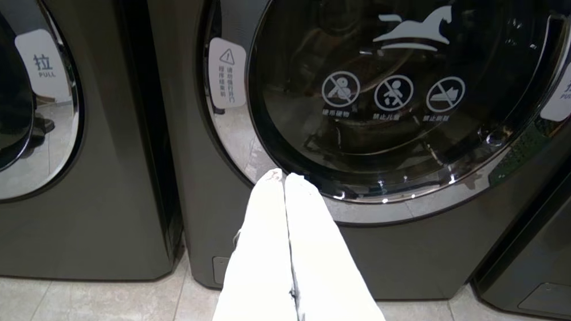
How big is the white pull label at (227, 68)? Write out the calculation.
Actual span ≈ 9.0 cm
Opposite edges: (227, 41), (227, 107)
Apparent span = 107 - 41 = 66 px
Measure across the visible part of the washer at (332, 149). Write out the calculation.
Actual span ≈ 63.4 cm
Opposite edges: (174, 149), (570, 149)
Apparent span = 570 - 174 = 396 px
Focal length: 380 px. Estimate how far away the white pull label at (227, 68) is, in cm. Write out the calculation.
Depth = focal length × actual span / apparent span = 380 × 9.0 / 66 = 51.8 cm
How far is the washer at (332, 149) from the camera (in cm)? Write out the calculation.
Depth = focal length × actual span / apparent span = 380 × 63.4 / 396 = 60.8 cm
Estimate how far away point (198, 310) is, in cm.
89.9
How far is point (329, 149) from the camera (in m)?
0.606
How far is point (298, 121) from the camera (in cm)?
57.3
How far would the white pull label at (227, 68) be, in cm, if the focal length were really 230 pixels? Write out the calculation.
Depth = focal length × actual span / apparent span = 230 × 9.0 / 66 = 31.4 cm
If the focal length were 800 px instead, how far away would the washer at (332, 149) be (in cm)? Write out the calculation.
Depth = focal length × actual span / apparent span = 800 × 63.4 / 396 = 128.1 cm
